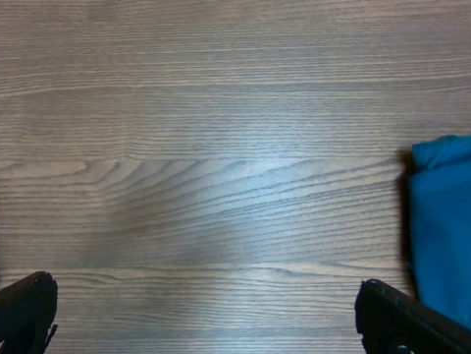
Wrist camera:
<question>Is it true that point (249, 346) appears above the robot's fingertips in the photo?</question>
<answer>No.</answer>
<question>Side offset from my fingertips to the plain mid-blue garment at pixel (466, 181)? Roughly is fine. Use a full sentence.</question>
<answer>Centering the tool tip on the plain mid-blue garment at pixel (466, 181) calls for a sideways translation of 28 cm to the right.</answer>
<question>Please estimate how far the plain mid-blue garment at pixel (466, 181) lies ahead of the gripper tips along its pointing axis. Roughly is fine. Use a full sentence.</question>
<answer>The gripper's remaining advance to be level with the plain mid-blue garment at pixel (466, 181) is 24 cm.</answer>
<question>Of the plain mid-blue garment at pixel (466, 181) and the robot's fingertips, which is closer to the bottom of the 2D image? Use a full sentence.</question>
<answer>The robot's fingertips are nearer the bottom of the 2D image than the plain mid-blue garment at pixel (466, 181).</answer>
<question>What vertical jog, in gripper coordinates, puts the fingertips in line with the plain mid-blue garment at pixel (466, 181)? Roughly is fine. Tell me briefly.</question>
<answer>Move the gripper 8 cm down.</answer>
